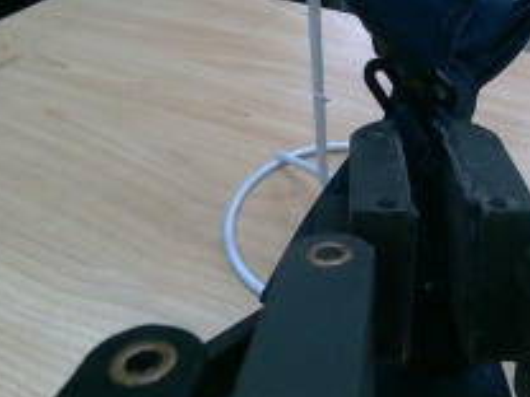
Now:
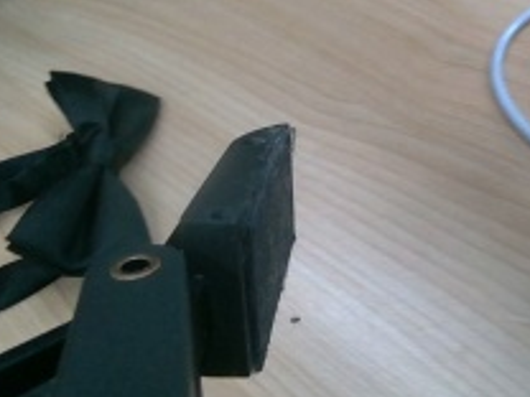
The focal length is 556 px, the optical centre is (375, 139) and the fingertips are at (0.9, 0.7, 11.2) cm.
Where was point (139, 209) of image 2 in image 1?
out of view
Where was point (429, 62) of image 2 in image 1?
[176, 222]
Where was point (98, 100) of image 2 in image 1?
out of view
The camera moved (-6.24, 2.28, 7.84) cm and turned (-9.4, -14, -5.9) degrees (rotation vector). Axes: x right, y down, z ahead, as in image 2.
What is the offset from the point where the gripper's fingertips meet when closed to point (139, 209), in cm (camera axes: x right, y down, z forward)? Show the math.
Match in image 1: out of view, so can't triangulate
Depth ≈ 20.8 cm
Right of the camera = (x - centre x) × depth / focal length = (139 - 375) × 20.8 / 556 = -8.8 cm
Down from the camera = (y - centre y) × depth / focal length = (209 - 139) × 20.8 / 556 = 2.6 cm
Offset = (right, down, depth) - fingertips = (-8.8, 2.6, 20.8) - (0.9, 0.7, 11.2) = (-9.7, 1.9, 9.6) cm
Would closing now pinch that exact spot? no
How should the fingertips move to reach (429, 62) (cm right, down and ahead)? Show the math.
Match in image 1: (176, 222)
Lens distortion: small
Corrected for the turn = (176, 222) rotated by (9.4, 14, 5.9) degrees = (318, 115)
Shift in x = 318 - 429 = -111 px
Pixels from centre = 318 - 375 = -57 px
Depth = (focal length × move right - pixels from centre × move ahead) / shift = (556 × (-6.24) - (-57) × 7.84) / (-111) = (-3469.44 - (-446.88)) / (-111) = -3022.56 / (-111) = 27.2 cm
Right of the camera = (x - centre x) × depth / focal length = (429 - 375) × 27.2 / 556 = 2.6 cm
Down from the camera = (y - centre y) × depth / focal length = (62 - 139) × 27.2 / 556 = -3.8 cm
Offset = (right, down, depth) - fingertips = (2.6, -3.8, 27.2) - (0.9, 0.7, 11.2) = (1.7, -4.5, 16.0) cm
Would closing now pinch that exact spot? no
